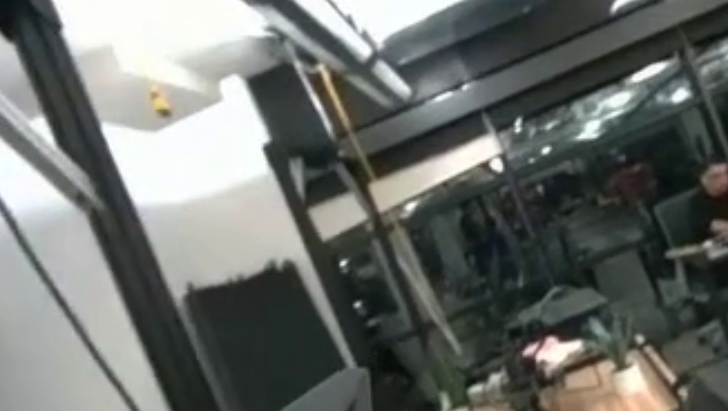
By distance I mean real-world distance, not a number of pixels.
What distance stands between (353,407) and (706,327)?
5.276 metres

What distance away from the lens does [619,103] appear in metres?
4.883

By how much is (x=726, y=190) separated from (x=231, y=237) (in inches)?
127.45

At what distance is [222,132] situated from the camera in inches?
188.06

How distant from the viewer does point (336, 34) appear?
3023 millimetres

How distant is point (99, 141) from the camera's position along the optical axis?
74.4 cm

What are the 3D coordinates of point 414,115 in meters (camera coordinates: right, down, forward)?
(0.383, -0.645, 5.333)

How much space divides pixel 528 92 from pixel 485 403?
3291mm

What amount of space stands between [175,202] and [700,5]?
362.3 centimetres

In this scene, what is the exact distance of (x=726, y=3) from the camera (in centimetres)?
464.1

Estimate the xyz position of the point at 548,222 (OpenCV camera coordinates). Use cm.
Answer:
(131.8, 11.6, 506.6)

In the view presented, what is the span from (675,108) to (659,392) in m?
3.367

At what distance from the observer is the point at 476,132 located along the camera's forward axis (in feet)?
17.058

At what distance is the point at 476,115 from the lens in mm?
5203

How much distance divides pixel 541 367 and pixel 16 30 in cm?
179.3

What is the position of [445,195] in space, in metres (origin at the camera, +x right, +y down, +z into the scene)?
(0.605, -0.070, 5.281)

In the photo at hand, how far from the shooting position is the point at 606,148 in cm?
492.0

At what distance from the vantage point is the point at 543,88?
5.040m
